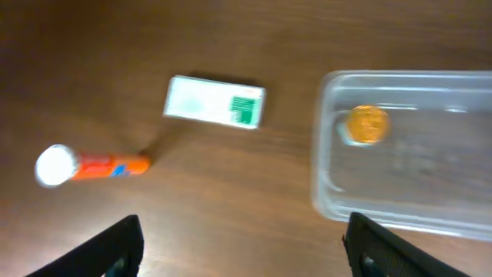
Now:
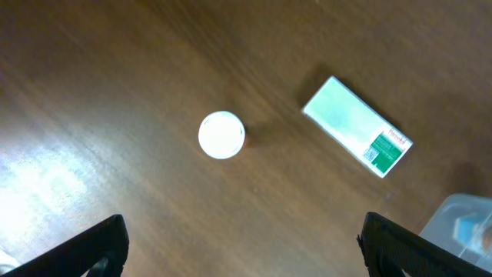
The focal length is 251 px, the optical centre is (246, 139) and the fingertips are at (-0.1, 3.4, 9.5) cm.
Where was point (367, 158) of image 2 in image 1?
[234, 121]
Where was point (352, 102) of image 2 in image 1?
[198, 86]
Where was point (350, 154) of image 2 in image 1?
[223, 125]
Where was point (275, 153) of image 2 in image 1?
[172, 158]
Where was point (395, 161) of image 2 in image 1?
[256, 110]
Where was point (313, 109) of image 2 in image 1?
[172, 108]
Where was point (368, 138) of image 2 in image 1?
[227, 105]
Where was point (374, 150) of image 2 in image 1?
[236, 111]
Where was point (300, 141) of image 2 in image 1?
[186, 137]
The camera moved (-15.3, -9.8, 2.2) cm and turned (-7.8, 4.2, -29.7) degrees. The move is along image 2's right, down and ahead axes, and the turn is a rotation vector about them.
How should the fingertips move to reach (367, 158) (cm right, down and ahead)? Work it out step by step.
Same point in image 1: (234, 121)
Lens distortion: small
Without the rotation = (234, 121) rotated by (7.8, -4.2, 29.7) degrees = (235, 79)
Shift in x = 235 - 367 = -132 px
Pixels from centre = 235 - 246 = -11 px
Depth = (focal length · move right - pixels from centre · move ahead) / shift = (251 · (-15.3) - (-11) · 2.2) / (-132) = (-3840.3 - (-24.2)) / (-132) = -3816.1 / (-132) = 28.9 cm
Right of the camera = (x - centre x) · depth / focal length = (367 - 246) · 28.9 / 251 = 13.9 cm
Down from the camera = (y - centre y) · depth / focal length = (158 - 139) · 28.9 / 251 = 2.2 cm
Offset = (right, down, depth) - fingertips = (13.9, 2.2, 28.9) - (-0.1, 3.4, 9.5) = (14.0, -1.2, 19.4) cm
Between the fingers? no
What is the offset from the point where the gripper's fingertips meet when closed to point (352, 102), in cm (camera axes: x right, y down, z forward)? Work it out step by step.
Same point in image 1: (198, 86)
Lens distortion: small
Without the rotation = (198, 86) rotated by (7.8, -4.2, 29.7) degrees = (221, 27)
Shift in x = 221 - 352 = -131 px
Pixels from centre = 221 - 246 = -25 px
Depth = (focal length · move right - pixels from centre · move ahead) / shift = (251 · (-15.3) - (-25) · 2.2) / (-131) = (-3840.3 - (-55)) / (-131) = -3785.3 / (-131) = 28.9 cm
Right of the camera = (x - centre x) · depth / focal length = (352 - 246) · 28.9 / 251 = 12.2 cm
Down from the camera = (y - centre y) · depth / focal length = (102 - 139) · 28.9 / 251 = -4.3 cm
Offset = (right, down, depth) - fingertips = (12.2, -4.3, 28.9) - (-0.1, 3.4, 9.5) = (12.3, -7.7, 19.4) cm
Between the fingers? no
